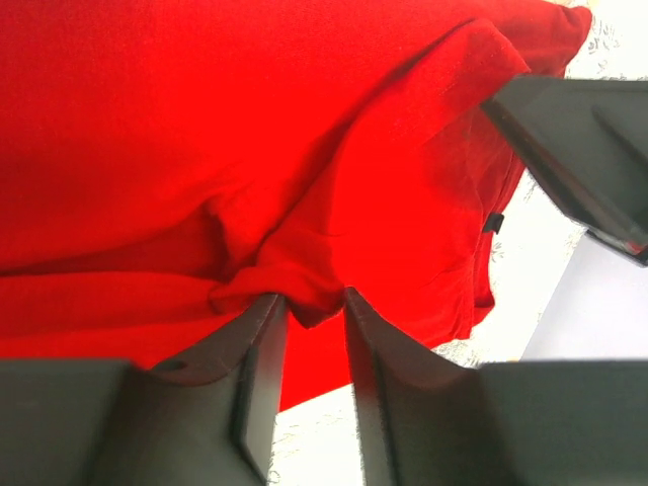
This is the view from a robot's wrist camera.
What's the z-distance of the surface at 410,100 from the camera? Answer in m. 0.164 m.
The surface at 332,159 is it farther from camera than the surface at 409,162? No.
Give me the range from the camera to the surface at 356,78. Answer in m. 0.155 m.
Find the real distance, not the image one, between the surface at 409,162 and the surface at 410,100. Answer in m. 0.036 m.
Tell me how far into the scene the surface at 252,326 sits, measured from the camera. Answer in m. 0.100 m.
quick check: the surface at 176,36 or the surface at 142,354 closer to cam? The surface at 176,36.
